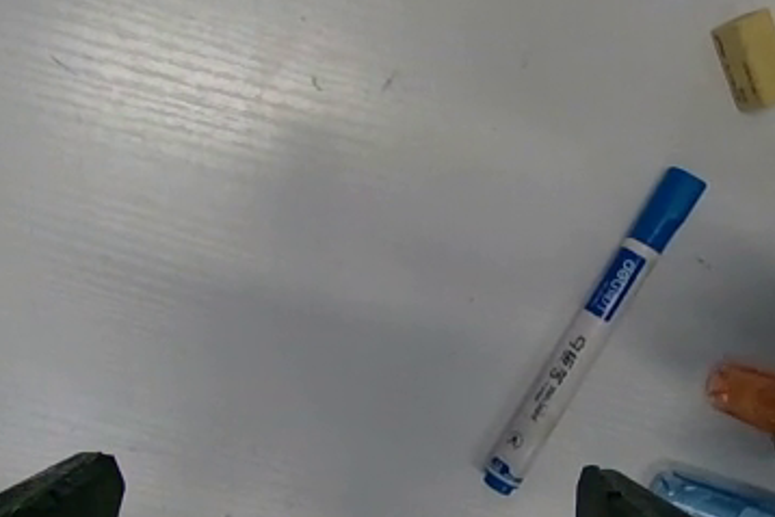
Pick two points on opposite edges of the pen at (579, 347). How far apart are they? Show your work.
True size ≈ 14.2 cm
Opposite edges: (492, 488), (689, 173)
Apparent size = √((689 - 492)² + (488 - 173)²) = 372 px
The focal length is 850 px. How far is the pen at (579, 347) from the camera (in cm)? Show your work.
Depth = focal length × true size / apparent size = 850 × 14.2 / 372 = 32.4 cm
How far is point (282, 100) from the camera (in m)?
0.309
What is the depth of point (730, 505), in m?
0.356
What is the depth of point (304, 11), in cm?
30.1
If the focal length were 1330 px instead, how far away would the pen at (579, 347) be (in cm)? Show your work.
Depth = focal length × true size / apparent size = 1330 × 14.2 / 372 = 50.8 cm
